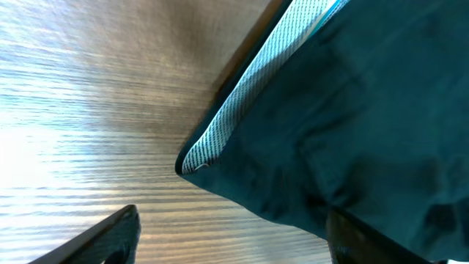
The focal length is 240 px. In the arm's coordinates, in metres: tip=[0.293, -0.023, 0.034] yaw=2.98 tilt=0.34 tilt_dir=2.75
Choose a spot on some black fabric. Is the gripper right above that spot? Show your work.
Black fabric: pixel (349, 140)
Going straight down, the gripper lands at: (207, 155)
Gap right in the image: about 0.095 m
Gap up in the image: about -0.007 m, ignoring height (the point only appears above the landing spot because of the viewpoint)
Image right, in the arm's axes = (cos(yaw), sin(yaw)) = (cos(2.98), sin(2.98)) = (-0.987, 0.161)
Image up, in the arm's axes = (-sin(yaw), cos(yaw)) = (-0.161, -0.987)
Move = gap right * image right + gap up * image up = 0.095 * (-0.987, 0.161) + (-0.007) * (-0.161, -0.987) = (-0.093, 0.022) m
Target = tip + move = (0.293, -0.023) + (-0.093, 0.022) = (0.200, -0.001) m
Distance to move = sqrt((-0.093)^2 + 0.022^2) = 0.096 m
Lined up (within 0.02 m)? 0.096 >= 0.02, so no
